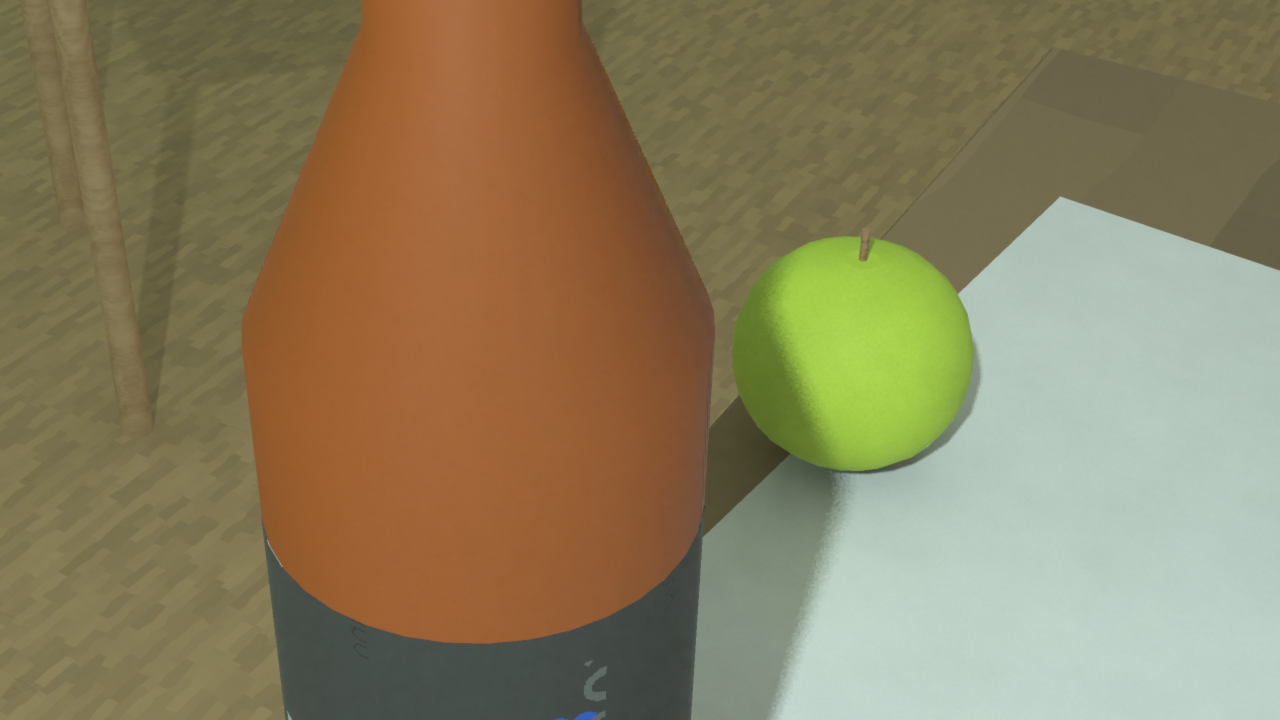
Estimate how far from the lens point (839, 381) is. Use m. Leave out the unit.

0.520

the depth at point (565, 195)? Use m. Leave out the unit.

0.260

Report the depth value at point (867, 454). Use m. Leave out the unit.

0.534

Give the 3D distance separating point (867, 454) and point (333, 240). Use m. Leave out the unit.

0.296

